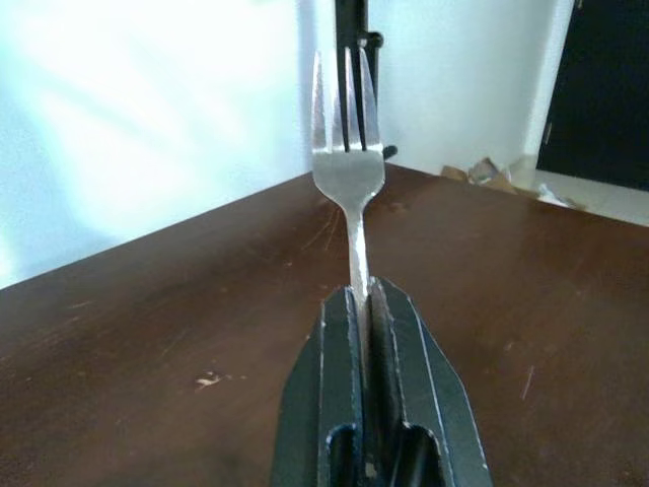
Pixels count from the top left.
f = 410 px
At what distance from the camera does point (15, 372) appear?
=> 335 millimeters
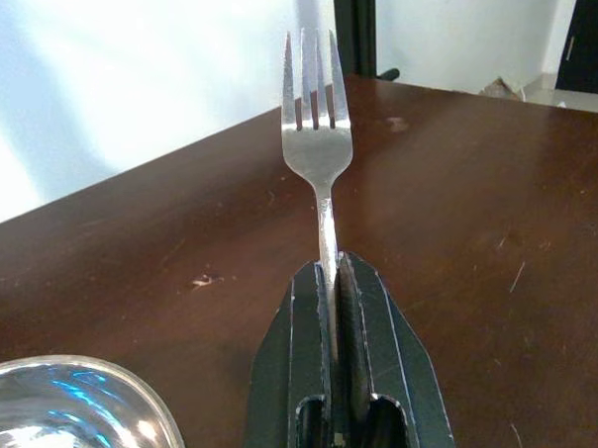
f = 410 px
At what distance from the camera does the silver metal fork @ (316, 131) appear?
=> 134 millimeters
